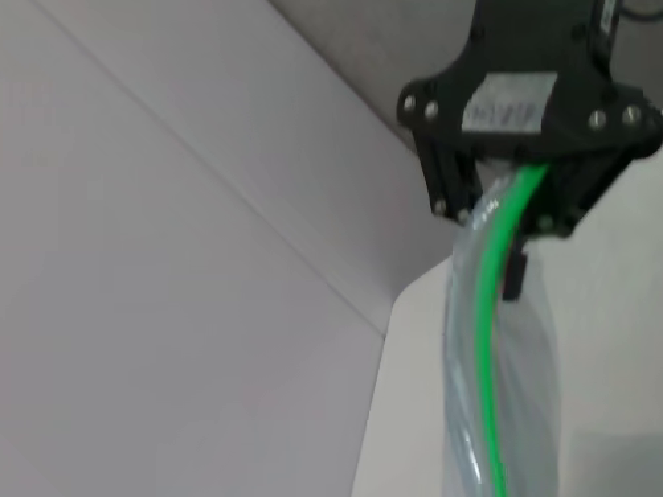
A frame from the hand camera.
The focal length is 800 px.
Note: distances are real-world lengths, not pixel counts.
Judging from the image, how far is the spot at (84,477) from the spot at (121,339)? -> 10.4 cm
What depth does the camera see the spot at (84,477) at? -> 47.0 cm
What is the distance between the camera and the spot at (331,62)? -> 100.2 cm
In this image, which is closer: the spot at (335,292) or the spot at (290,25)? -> the spot at (335,292)
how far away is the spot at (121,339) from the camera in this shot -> 54.5 cm
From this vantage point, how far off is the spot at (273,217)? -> 74.5 cm
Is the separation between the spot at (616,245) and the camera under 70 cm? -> yes
